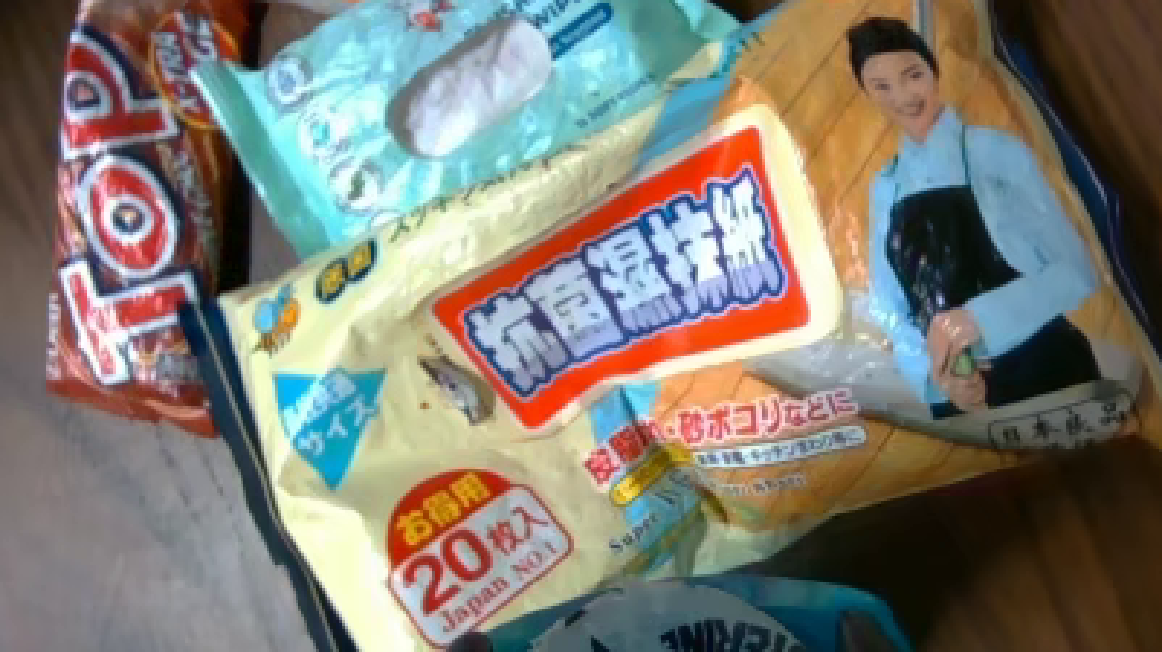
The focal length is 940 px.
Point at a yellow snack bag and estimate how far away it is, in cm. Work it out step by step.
Pixel: (769, 314)
Edges: (258, 509), (1090, 171)
Apparent span = √((1090 - 258)² + (509 - 171)²) = 898 px
Actual span ≈ 19.5 cm
Depth = focal length × actual span / apparent span = 940 × 19.5 / 898 = 20.4 cm
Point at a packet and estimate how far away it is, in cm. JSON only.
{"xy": [375, 123], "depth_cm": 22.7}
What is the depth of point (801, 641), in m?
0.087
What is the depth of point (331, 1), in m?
0.237
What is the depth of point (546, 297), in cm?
20.3
